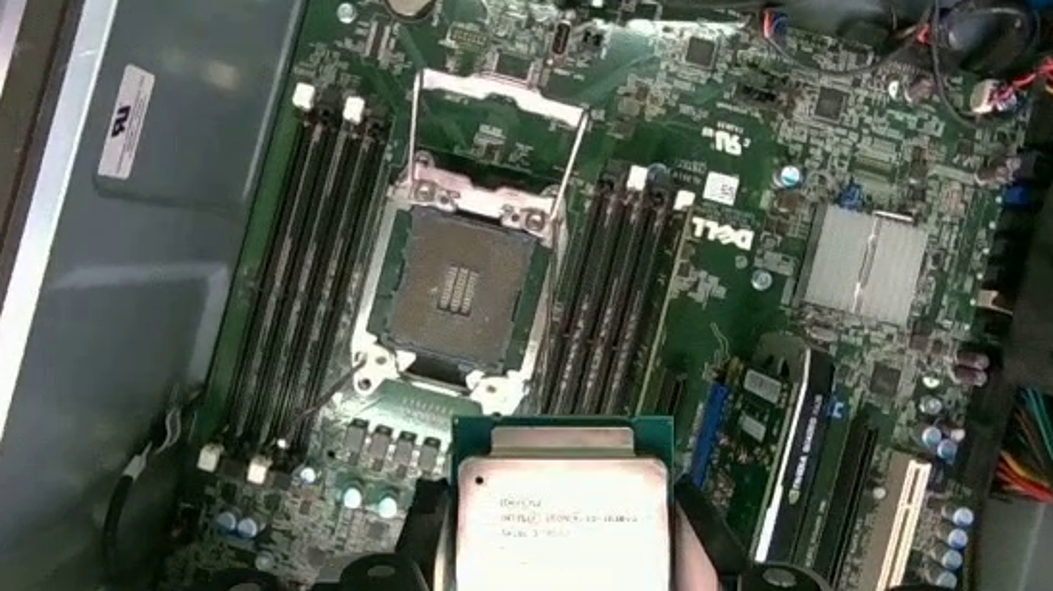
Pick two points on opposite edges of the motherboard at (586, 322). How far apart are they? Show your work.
Physical size ≈ 30.8 cm
Opposite edges: (245, 244), (965, 409)
Apparent size = sqrt((965 - 245)^2 + (409 - 244)^2) = 739 px
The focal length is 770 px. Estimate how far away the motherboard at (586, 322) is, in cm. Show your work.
Depth = focal length * physical size / apparent size = 770 * 30.8 / 739 = 32.1 cm
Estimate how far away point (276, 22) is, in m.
0.292
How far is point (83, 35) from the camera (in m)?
0.165
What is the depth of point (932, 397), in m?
0.316
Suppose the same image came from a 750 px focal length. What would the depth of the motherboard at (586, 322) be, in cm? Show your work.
Depth = focal length * physical size / apparent size = 750 * 30.8 / 739 = 31.3 cm
